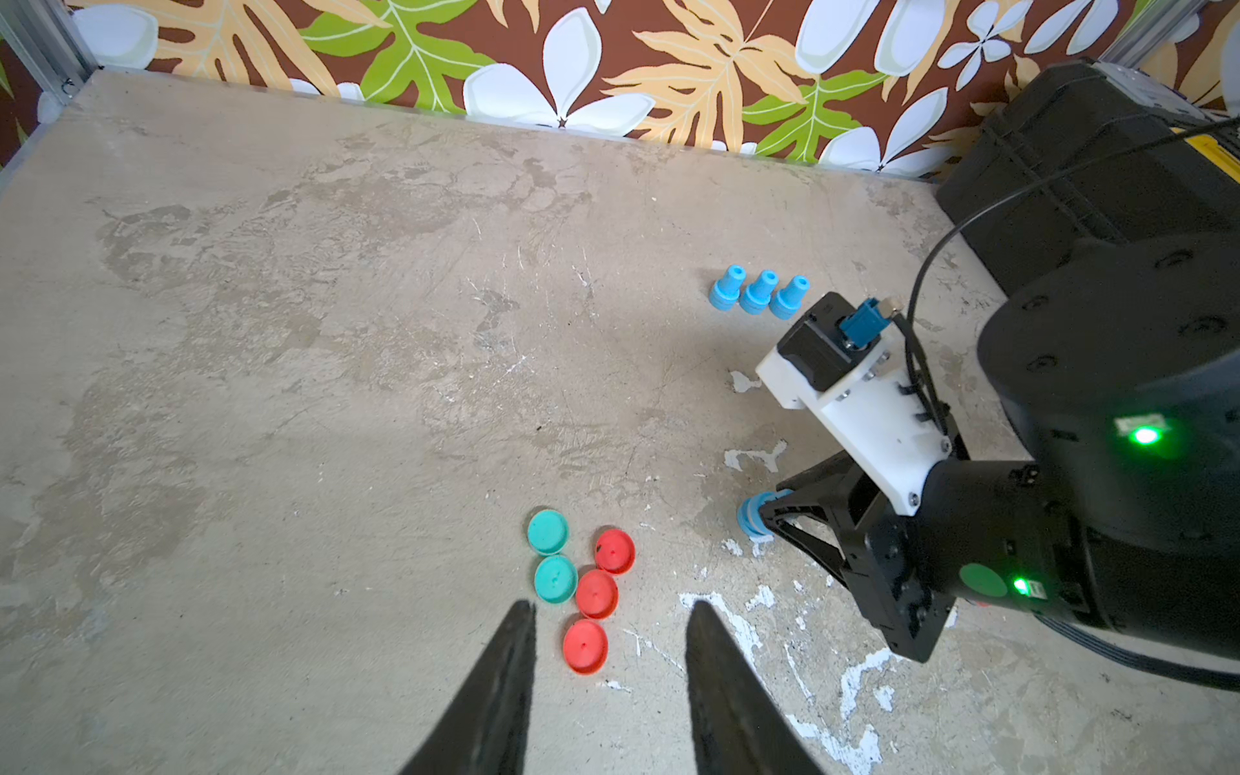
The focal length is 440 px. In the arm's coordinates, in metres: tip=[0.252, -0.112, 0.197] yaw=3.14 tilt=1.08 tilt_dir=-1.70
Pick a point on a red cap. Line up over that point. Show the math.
Red cap: pixel (583, 639)
Where the gripper would land: (537, 670)
Error right in the picture ≈ 0.025 m
Error up in the picture ≈ 0.015 m
Picture right, in the arm's axes = (cos(yaw), sin(yaw)) = (cos(3.14), sin(3.14)) = (-1.000, 0.002)
Picture up, in the arm's axes = (-sin(yaw), cos(yaw)) = (-0.002, -1.000)
Move = error right · picture right + error up · picture up = 0.025 · (-1.000, 0.002) + 0.015 · (-0.002, -1.000) = (-0.025, -0.015) m
New position = tip + move = (0.252, -0.112) + (-0.025, -0.015) = (0.227, -0.127) m
Length of the move = √((-0.025)² + (-0.015)²) = 0.029 m
Lined up before the move (within 0.02 m)? 0.029 ≥ 0.02, so no
